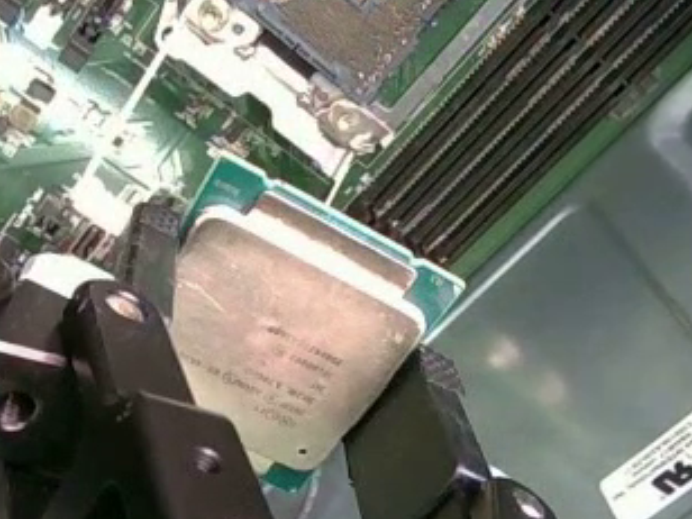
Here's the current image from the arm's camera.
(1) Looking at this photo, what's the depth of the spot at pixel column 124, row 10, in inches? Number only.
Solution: 9.6
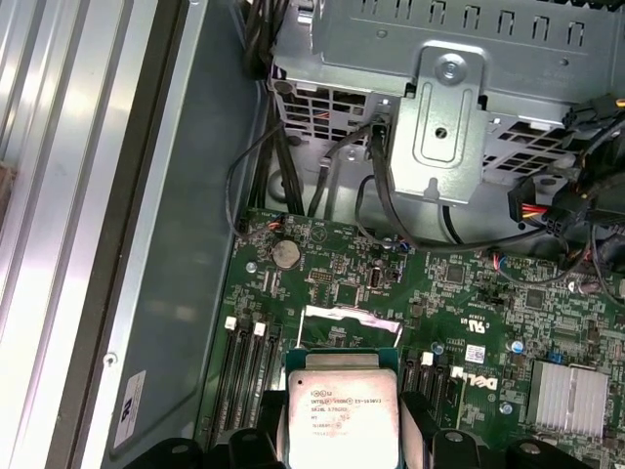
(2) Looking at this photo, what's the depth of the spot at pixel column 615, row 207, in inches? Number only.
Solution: 8.2
